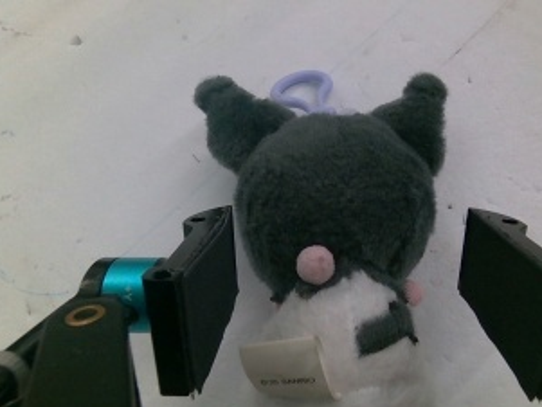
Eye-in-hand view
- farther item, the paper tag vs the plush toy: The plush toy.
